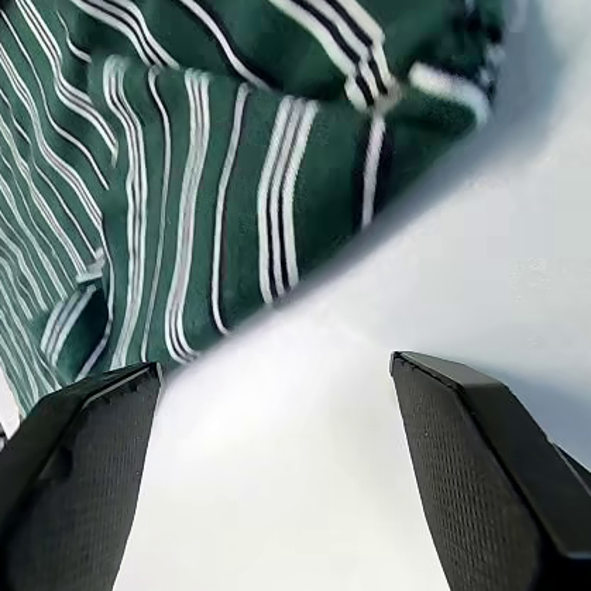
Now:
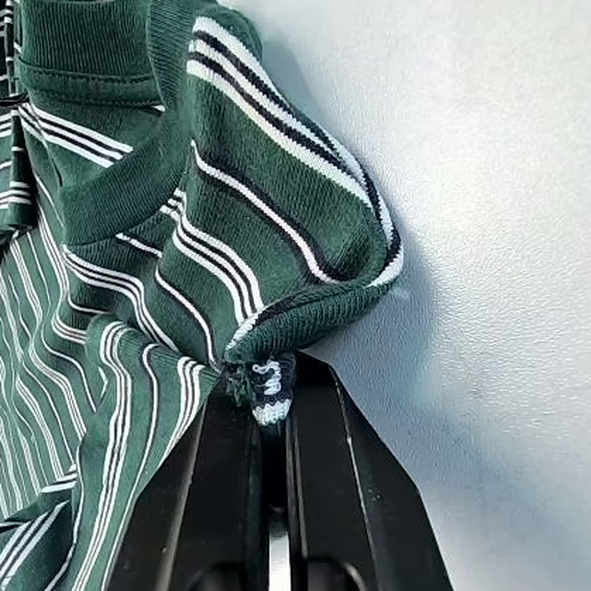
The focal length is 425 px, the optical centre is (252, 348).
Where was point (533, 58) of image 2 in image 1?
out of view
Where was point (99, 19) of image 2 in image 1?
out of view
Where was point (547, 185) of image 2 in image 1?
out of view
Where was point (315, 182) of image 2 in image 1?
out of view
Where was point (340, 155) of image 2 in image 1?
out of view
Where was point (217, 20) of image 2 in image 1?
out of view
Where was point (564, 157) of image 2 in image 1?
out of view
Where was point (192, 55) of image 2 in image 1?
out of view
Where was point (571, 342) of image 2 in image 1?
out of view
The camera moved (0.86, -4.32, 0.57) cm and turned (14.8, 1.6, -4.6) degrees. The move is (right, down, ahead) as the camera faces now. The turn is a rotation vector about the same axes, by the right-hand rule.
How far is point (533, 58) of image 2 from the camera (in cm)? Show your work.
In image 1: out of view, so can't triangulate
Depth ≈ 7.3 cm
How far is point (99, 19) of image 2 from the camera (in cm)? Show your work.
In image 1: out of view, so can't triangulate
Depth ≈ 12.7 cm
